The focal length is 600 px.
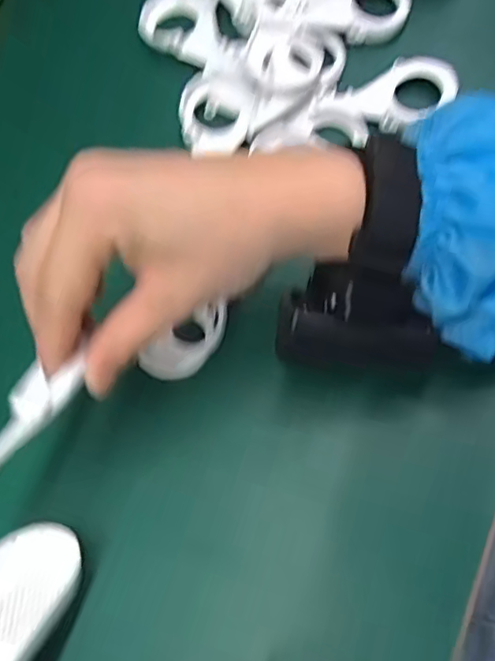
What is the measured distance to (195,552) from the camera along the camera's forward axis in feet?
1.063

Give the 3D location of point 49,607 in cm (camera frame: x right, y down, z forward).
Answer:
(-9.2, 13.3, 27.6)

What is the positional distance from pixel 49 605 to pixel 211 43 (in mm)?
331

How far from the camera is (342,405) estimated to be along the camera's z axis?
32.7 cm

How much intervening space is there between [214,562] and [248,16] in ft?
1.087

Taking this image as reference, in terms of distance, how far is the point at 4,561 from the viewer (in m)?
0.290

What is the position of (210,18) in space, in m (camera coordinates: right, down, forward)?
(-0.020, -0.186, 0.400)

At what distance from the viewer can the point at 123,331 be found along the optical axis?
24.0 centimetres

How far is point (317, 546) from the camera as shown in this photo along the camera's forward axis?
327mm

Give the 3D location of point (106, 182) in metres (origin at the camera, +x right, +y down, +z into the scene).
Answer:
(-0.048, -0.048, 0.220)

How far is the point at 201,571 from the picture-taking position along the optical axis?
1.053 ft

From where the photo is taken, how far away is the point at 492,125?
25.1 centimetres

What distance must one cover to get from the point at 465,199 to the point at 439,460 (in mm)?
148

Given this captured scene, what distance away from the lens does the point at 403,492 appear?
1.066ft

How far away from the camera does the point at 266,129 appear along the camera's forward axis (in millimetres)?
359
